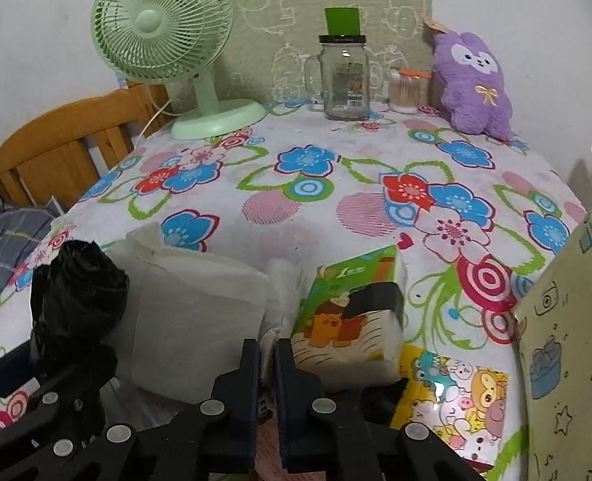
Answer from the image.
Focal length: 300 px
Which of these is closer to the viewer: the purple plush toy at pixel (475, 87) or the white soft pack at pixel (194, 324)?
white soft pack
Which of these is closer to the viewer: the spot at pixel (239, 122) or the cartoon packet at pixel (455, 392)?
cartoon packet at pixel (455, 392)
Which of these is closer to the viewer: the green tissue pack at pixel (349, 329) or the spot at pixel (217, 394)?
spot at pixel (217, 394)
